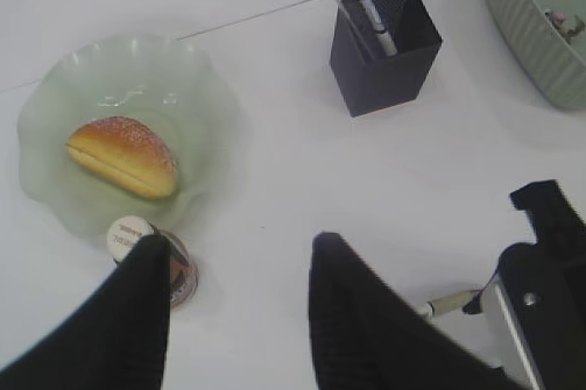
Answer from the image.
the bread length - 0.10 meters
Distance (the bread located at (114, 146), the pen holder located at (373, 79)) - 0.25 meters
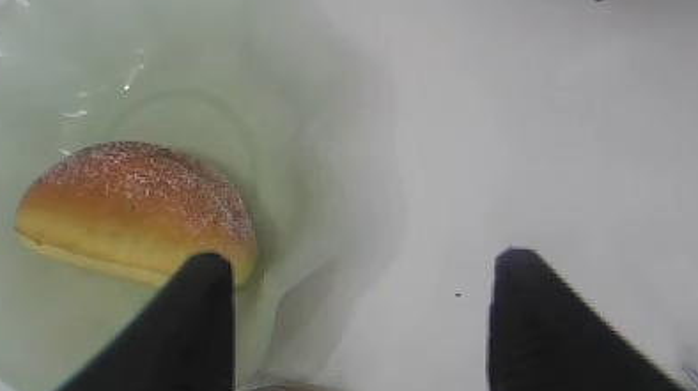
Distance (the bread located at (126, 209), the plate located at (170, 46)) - 0.10 meters
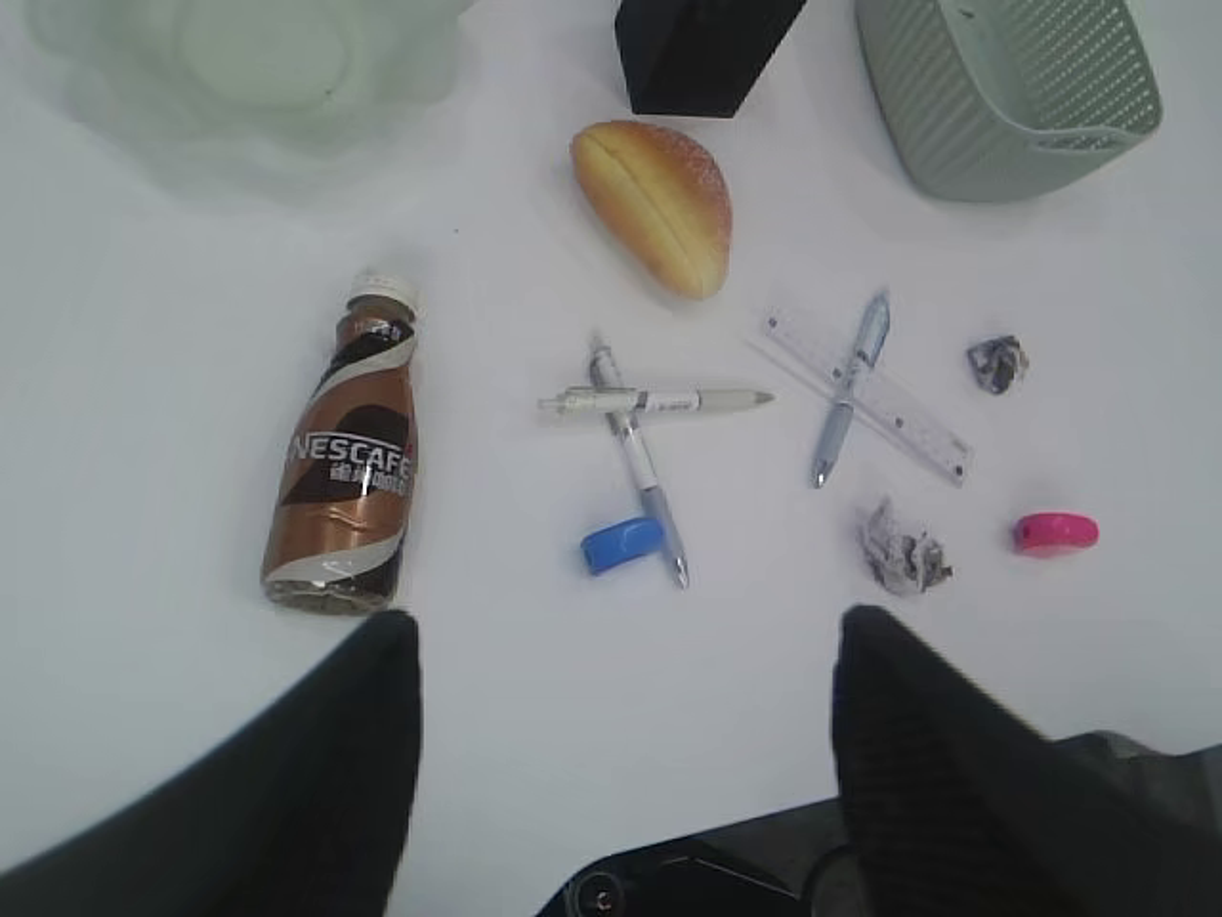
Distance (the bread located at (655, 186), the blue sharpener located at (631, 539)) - 0.19 meters
